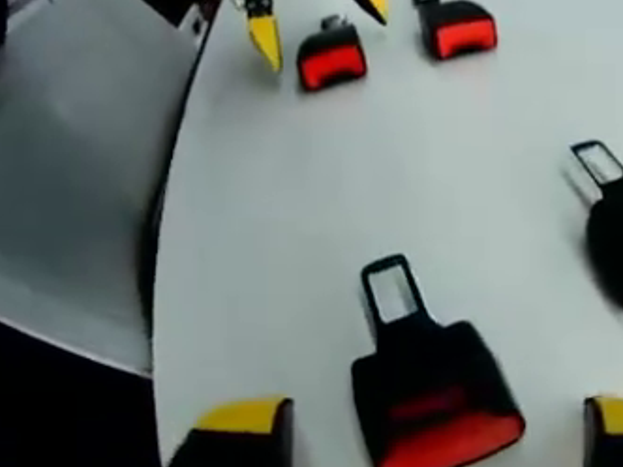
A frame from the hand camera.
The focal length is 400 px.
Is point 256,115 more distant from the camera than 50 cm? no
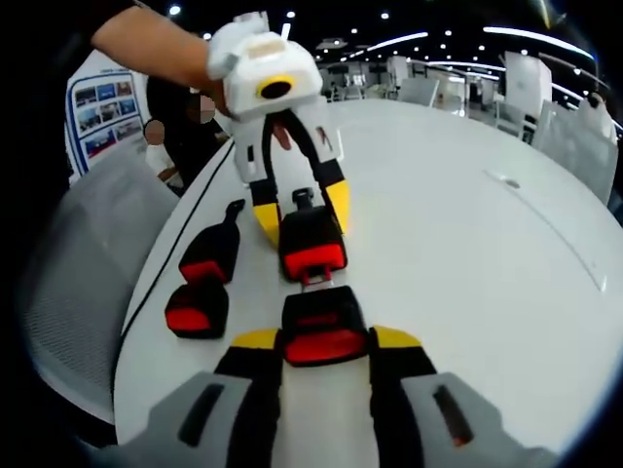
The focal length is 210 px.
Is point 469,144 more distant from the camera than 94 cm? no
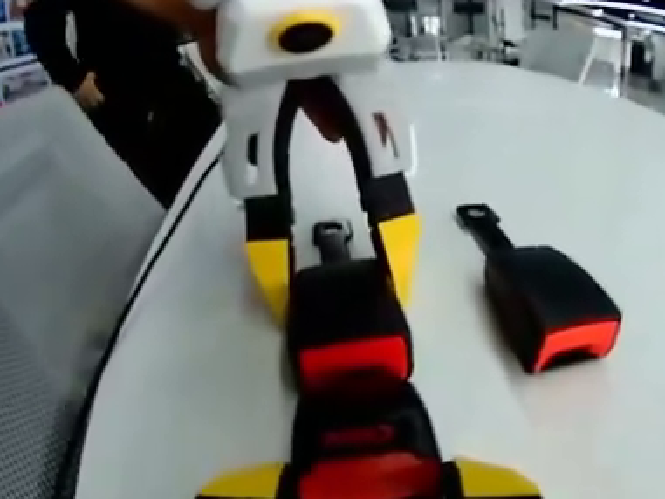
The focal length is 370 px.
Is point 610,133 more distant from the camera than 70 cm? no
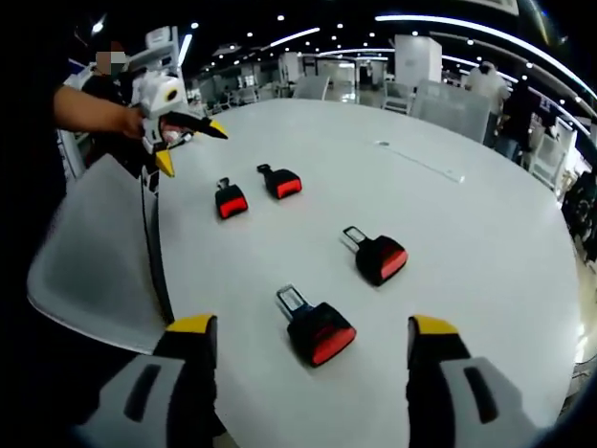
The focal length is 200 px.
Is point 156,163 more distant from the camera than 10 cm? yes
